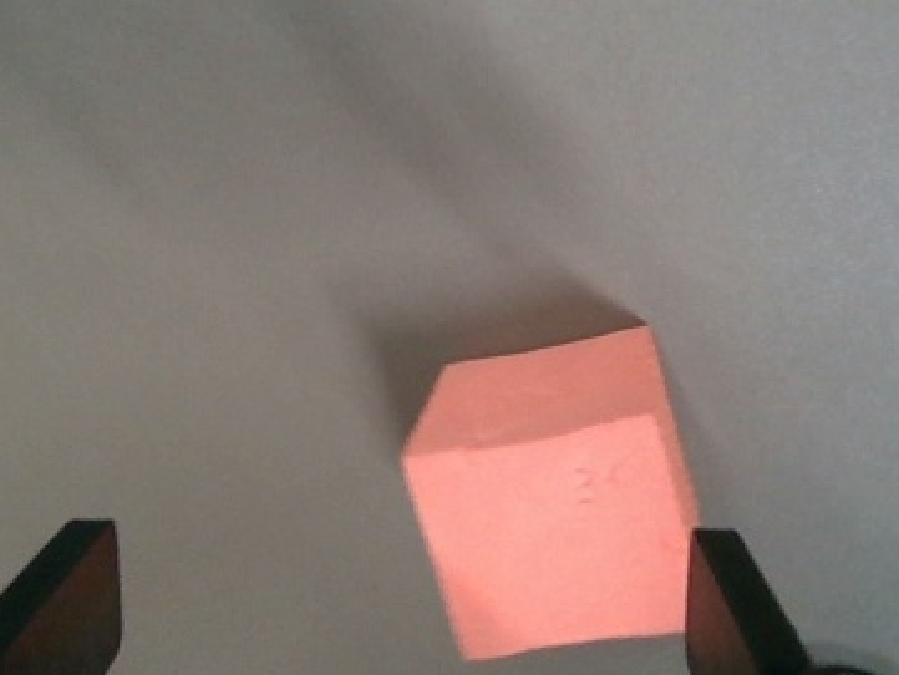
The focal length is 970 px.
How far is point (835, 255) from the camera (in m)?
0.258
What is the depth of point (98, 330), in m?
0.298
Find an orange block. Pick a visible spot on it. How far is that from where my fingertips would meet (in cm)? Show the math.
Where the fingertips would meet: at (405, 582), depth ≈ 16.4 cm
Orange block: at (554, 494), depth ≈ 21.7 cm
Forward = object depth - fingertip depth = 21.7 - 16.4 = 5.3 cm
Right of the fingertips ≈ 3.0 cm
Down from the fingertips ≈ 0.0 cm
Straight-line distance = √(forward² + right² + down²) = √(5.3² + 3.0² + 0.0²) = 6.1 cm
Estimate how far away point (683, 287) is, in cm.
26.6
